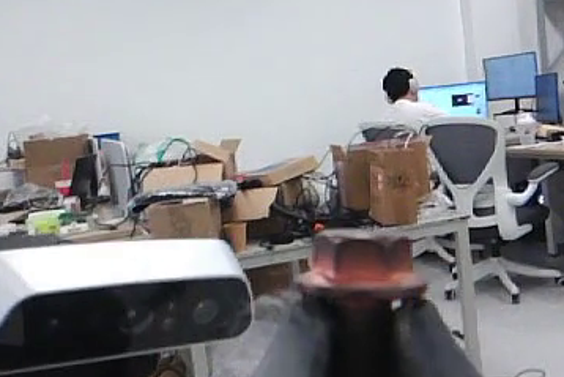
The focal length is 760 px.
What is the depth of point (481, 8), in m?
5.006
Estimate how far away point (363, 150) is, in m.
2.637
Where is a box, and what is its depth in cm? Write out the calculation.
Pixel: (51, 158)
Edge pixels: (55, 138), (60, 181)
Size in the image = sqrt((60 - 55)^2 + (181 - 138)^2) = 43 px
Real size: about 20.0 cm
Distance from the camera = focal length * real size / size in the image = 760 * 20.0 / 43 = 353.5 cm
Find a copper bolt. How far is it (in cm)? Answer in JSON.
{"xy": [361, 270], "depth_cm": 10.7}
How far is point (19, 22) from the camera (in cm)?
386.5
